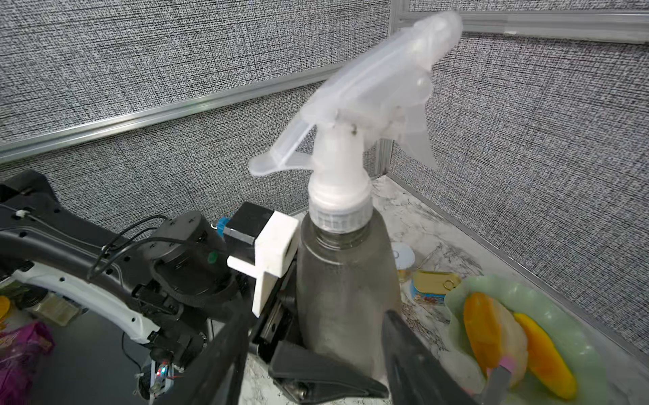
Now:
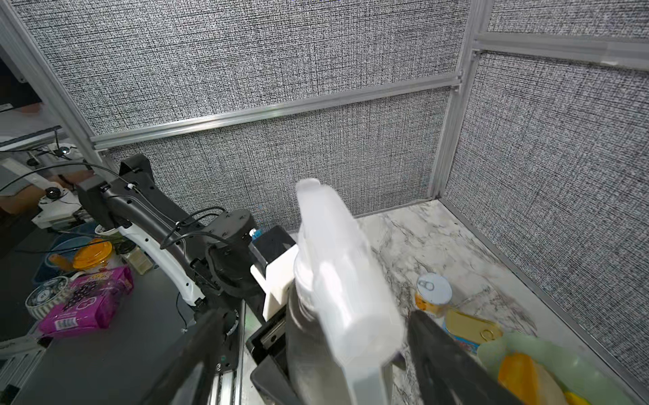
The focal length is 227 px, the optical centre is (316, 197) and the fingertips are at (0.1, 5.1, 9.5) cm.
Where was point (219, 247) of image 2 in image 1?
[168, 261]
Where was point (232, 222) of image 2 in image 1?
[180, 227]
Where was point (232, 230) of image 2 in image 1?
[182, 236]
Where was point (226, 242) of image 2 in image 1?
[183, 245]
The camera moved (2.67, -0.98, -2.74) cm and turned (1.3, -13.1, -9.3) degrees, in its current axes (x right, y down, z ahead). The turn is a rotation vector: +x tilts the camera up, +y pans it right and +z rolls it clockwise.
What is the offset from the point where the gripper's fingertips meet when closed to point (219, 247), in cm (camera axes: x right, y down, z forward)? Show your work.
Same point in image 1: (168, 261)
Lens distortion: small
With the camera's turn undone = (168, 261) rotated by (-1.3, 13.1, 9.3) degrees = (225, 241)
Parallax in x = 225 − 219 = 6 px, too small to triangulate
Depth ≈ 25.5 cm
Right of the camera ≈ -10.9 cm
Down from the camera ≈ 5.3 cm
Offset = (right, down, depth) − fingertips = (-10.9, 5.3, 25.5) − (0.1, 5.1, 9.5) = (-11.0, 0.2, 16.0) cm
If I closed now, would that point be between the fingertips? no
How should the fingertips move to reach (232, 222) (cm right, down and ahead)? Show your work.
Same point in image 1: (180, 227)
Lens distortion: small
With the camera's turn undone = (180, 227) rotated by (-1.3, 13.1, 9.3) degrees = (240, 213)
Parallax in y = 213 − 222 = -9 px, too small to triangulate
Depth ≈ 26.4 cm
Right of the camera ≈ -9.8 cm
Down from the camera ≈ 2.7 cm
Offset = (right, down, depth) − fingertips = (-9.8, 2.7, 26.4) − (0.1, 5.1, 9.5) = (-9.9, -2.4, 16.9) cm
If I closed now, would that point be between the fingertips? no
